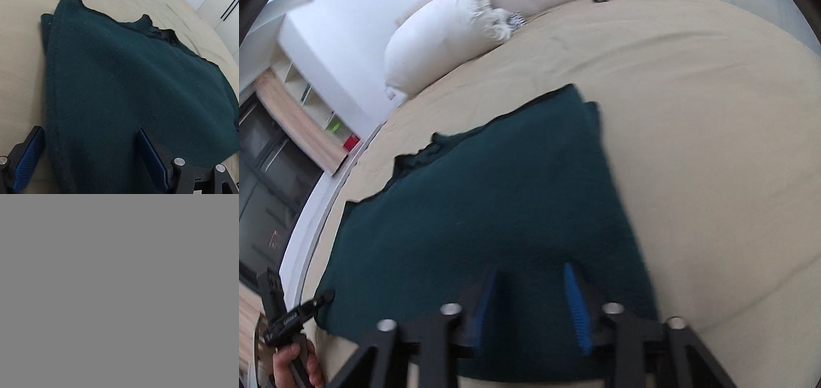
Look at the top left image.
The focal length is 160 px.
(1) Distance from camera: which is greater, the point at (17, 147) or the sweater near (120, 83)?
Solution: The sweater near (120, 83) is more distant.
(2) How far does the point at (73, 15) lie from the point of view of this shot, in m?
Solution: Depth: 0.183 m.
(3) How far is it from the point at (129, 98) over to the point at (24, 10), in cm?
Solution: approx 19.0 cm
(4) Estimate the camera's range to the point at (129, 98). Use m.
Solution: 0.152 m from the camera.
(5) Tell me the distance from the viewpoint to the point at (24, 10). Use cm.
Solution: The camera is 16.7 cm from the point at (24, 10).
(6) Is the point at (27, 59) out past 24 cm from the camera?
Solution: No.
